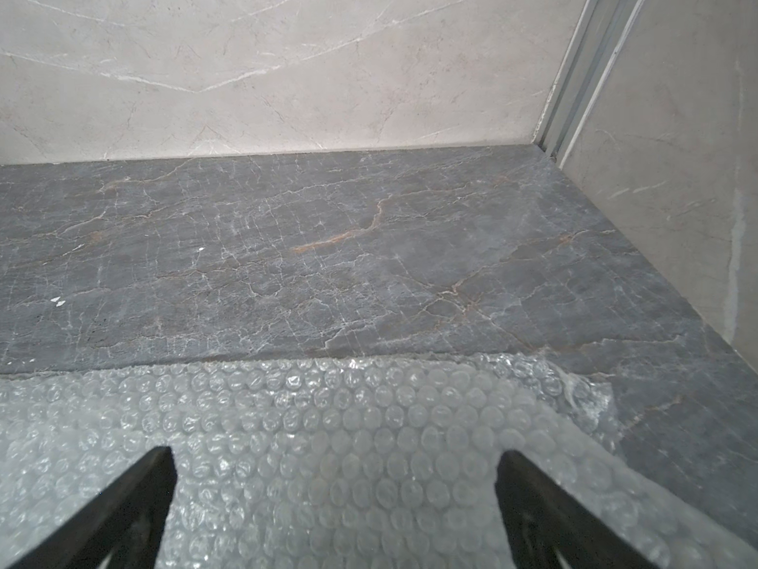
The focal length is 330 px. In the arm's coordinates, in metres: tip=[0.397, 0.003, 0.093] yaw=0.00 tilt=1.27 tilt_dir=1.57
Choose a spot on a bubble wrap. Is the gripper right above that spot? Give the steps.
Bubble wrap: pixel (335, 462)
Where the gripper would land: (346, 530)
Gap right in the picture ~ -0.006 m
Gap up in the picture ~ 0.027 m
Picture right, in the arm's axes = (cos(yaw), sin(yaw)) = (cos(0.00), sin(0.00)) = (1.000, 0.000)
Picture up, in the arm's axes = (-sin(yaw), cos(yaw)) = (0.000, 1.000)
Move = gap right * picture right + gap up * picture up = -0.006 * (1.000, 0.000) + 0.027 * (0.000, 1.000) = (-0.006, 0.027) m
New position = tip + move = (0.397, 0.003) + (-0.006, 0.027) = (0.391, 0.030) m
Distance to move = sqrt((-0.006)**2 + 0.027**2) = 0.028 m
Lined up (within 0.02 m)? 0.028 >= 0.02, so no
